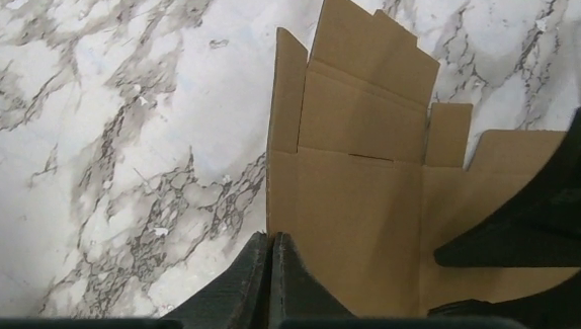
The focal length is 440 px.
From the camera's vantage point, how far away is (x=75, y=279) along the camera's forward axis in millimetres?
287

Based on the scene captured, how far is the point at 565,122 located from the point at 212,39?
0.770 ft

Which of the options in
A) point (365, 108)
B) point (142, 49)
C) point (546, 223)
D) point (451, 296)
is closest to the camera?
point (546, 223)

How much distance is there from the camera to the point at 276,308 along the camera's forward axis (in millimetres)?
83

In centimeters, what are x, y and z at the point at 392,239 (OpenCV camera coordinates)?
(5.6, 4.1, 23.7)

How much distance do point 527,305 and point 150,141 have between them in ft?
0.76

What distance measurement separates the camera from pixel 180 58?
0.954 feet

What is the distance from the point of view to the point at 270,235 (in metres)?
0.15

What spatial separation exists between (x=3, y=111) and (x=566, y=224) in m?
0.33

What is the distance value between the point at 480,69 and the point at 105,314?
292 millimetres

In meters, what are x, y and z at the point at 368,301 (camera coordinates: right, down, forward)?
(0.040, 0.070, 0.220)

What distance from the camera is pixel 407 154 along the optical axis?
254mm

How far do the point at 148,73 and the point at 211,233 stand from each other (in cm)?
11.3

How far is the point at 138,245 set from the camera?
286 millimetres

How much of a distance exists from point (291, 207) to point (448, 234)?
13.4 centimetres

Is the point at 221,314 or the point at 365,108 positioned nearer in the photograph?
the point at 221,314

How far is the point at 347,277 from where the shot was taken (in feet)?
0.68

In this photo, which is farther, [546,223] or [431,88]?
[431,88]

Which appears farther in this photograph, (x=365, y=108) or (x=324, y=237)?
(x=365, y=108)

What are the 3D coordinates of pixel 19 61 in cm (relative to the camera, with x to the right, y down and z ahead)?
(-18.0, -6.9, 29.5)

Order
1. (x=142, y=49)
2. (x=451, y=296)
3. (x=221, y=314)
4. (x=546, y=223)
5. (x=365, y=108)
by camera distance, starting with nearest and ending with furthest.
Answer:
(x=221, y=314), (x=546, y=223), (x=365, y=108), (x=451, y=296), (x=142, y=49)

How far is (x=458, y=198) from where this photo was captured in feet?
0.91

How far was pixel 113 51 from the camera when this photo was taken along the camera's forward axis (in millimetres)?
293
